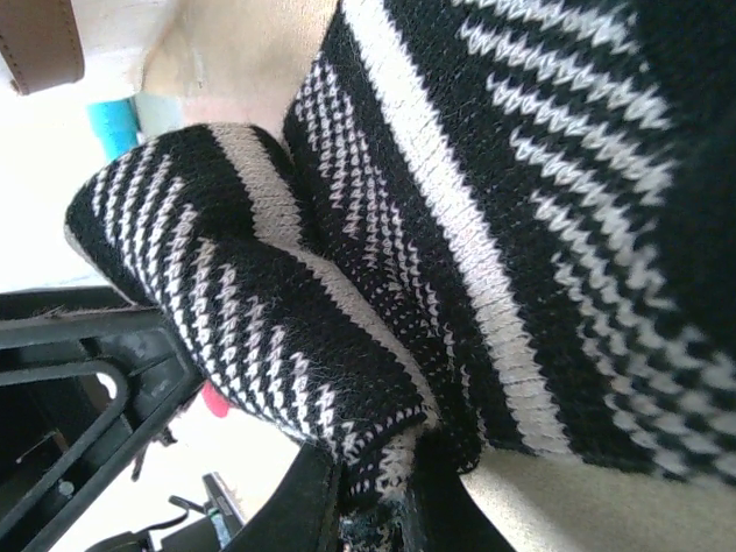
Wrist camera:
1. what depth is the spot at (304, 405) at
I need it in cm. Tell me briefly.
The spot at (304, 405) sits about 7.3 cm away.
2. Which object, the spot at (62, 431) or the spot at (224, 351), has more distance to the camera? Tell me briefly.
My answer is the spot at (62, 431).
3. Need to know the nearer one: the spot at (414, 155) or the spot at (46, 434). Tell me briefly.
The nearer one is the spot at (414, 155).
